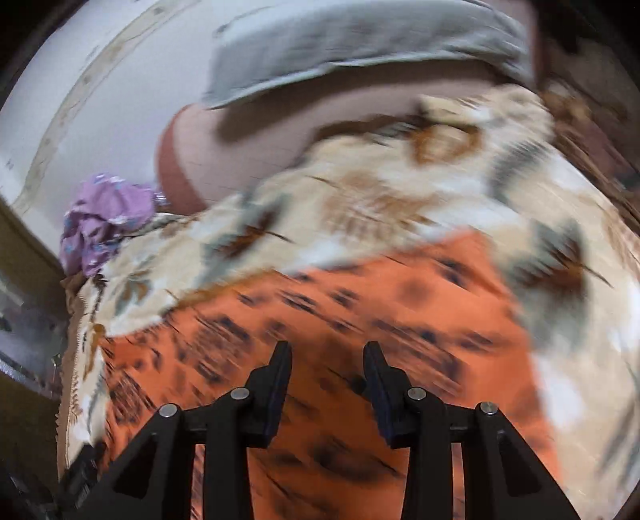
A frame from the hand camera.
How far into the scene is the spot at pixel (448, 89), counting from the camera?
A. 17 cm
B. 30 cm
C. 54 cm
B. 30 cm

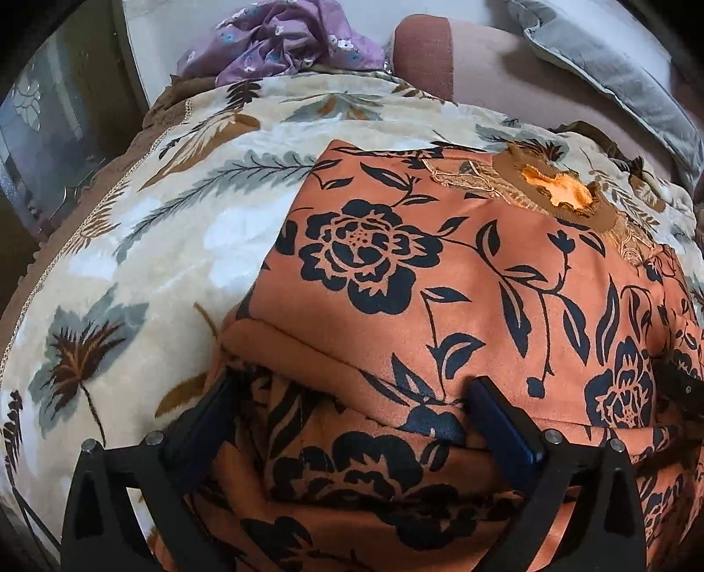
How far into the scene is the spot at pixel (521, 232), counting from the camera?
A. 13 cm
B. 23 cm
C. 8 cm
A. 13 cm

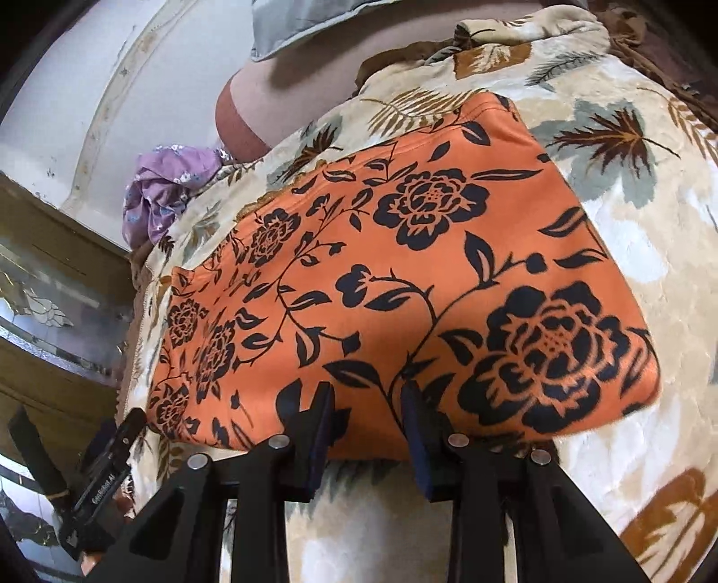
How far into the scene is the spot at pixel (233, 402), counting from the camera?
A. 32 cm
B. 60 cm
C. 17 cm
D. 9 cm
C. 17 cm

